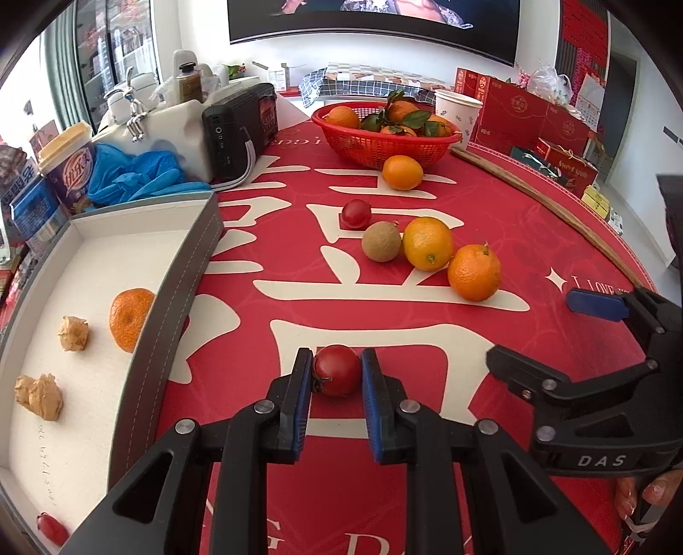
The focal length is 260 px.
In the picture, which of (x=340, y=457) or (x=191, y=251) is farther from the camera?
(x=191, y=251)

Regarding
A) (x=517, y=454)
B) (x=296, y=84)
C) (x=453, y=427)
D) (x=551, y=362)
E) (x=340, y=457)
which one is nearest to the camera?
(x=517, y=454)

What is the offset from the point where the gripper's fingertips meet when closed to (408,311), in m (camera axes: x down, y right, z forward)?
(-0.023, 0.043, 0.015)

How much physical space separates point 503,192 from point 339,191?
0.194m

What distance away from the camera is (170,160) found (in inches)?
7.79

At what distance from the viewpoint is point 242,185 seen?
23.7 cm

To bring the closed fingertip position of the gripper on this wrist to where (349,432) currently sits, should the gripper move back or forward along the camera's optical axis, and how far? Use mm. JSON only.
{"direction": "back", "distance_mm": 24}

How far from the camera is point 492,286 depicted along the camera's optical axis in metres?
0.132

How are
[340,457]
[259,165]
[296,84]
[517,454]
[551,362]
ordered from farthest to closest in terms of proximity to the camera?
1. [296,84]
2. [259,165]
3. [551,362]
4. [340,457]
5. [517,454]

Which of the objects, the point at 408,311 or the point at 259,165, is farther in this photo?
the point at 259,165

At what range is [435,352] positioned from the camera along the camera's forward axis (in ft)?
0.426

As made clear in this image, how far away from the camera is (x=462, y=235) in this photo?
18.9cm

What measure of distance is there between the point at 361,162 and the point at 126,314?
0.787 ft

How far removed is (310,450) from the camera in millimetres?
101

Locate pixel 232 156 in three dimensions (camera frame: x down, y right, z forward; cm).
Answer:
(-13.0, -9.8, 21.4)

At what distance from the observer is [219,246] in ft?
0.593

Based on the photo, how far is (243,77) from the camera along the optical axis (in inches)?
47.85

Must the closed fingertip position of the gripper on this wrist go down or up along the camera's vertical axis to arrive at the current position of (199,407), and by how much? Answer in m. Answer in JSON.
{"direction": "down", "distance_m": 0.024}

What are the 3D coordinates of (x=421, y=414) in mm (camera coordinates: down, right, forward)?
(39, 27, 73)

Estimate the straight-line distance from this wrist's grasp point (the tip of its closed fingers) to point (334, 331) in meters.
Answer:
0.016

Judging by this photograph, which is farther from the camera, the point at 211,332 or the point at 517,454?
the point at 211,332

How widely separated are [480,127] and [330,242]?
4.379 ft

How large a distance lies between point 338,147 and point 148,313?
0.230 metres

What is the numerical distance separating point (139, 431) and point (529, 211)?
37.2 cm

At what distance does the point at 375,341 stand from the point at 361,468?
0.065m

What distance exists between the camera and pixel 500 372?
4.47 inches

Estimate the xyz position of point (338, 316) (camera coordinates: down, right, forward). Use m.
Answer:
(0.014, 0.002, 0.144)
